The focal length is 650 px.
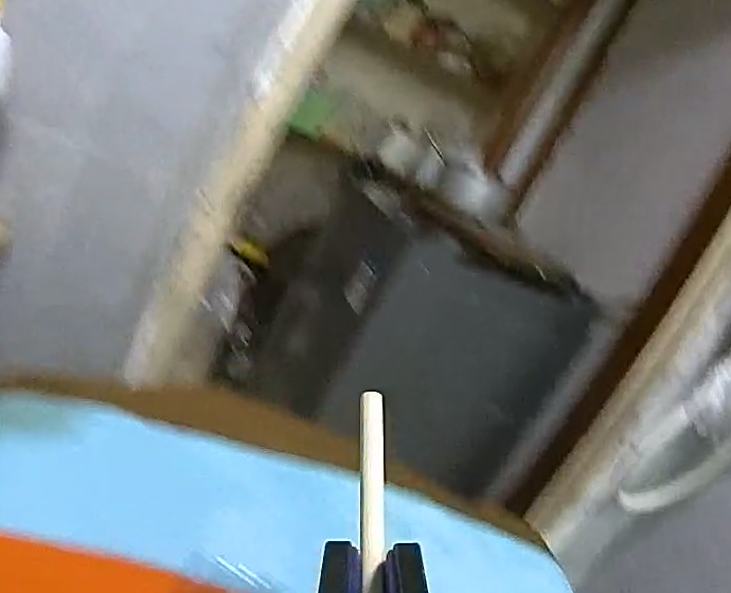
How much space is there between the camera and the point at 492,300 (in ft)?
4.19

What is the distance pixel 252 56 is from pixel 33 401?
0.45 meters

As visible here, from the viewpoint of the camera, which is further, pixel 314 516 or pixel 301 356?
pixel 301 356

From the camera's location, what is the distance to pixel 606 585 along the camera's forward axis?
1013 mm

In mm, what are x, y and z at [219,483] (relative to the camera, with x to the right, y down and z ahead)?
(-106, 134, 450)

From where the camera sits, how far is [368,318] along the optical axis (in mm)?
1233

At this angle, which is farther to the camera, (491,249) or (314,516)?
(491,249)

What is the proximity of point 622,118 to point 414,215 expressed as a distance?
0.69 m

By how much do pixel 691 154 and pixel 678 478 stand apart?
753mm

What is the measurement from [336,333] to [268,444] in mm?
814

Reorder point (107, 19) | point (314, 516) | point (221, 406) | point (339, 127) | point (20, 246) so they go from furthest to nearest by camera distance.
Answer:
point (339, 127) → point (20, 246) → point (107, 19) → point (221, 406) → point (314, 516)

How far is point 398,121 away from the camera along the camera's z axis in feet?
6.82

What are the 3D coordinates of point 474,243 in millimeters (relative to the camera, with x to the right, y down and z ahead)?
(228, -115, 1366)

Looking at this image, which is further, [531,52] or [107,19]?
[531,52]

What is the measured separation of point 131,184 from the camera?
715 millimetres

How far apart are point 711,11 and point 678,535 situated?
1304 mm

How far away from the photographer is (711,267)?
0.94 meters

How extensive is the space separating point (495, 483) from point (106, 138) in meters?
1.16

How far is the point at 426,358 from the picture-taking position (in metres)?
1.28

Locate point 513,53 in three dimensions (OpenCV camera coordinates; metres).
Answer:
(0.493, -0.839, 2.077)

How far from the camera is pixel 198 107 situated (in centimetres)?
69.9

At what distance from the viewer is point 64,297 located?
0.74 m

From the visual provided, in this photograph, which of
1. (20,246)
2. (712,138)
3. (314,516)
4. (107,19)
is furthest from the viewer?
(712,138)
